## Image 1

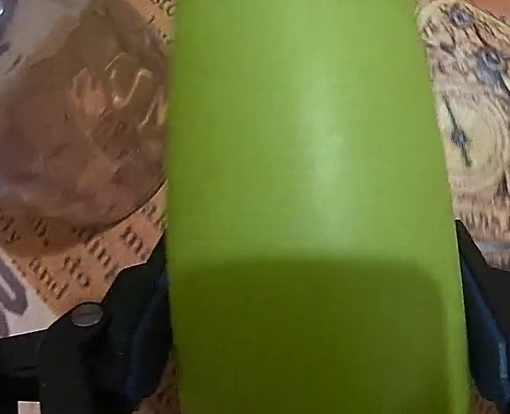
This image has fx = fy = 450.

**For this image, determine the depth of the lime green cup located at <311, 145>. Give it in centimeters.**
7.5 cm

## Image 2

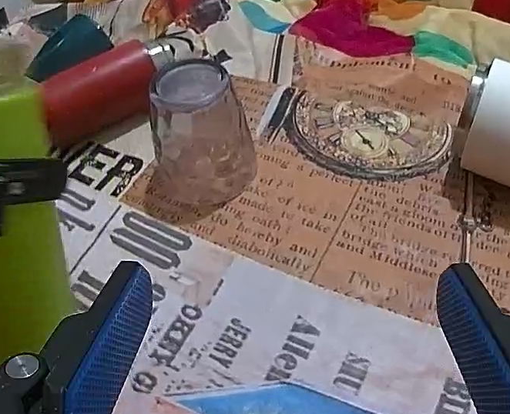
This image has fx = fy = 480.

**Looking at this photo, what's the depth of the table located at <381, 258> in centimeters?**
29.7 cm

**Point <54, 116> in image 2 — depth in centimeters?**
36.1 cm

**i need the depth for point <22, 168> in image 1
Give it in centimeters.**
9.5 cm

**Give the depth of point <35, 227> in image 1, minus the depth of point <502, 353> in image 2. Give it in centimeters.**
6.2 cm

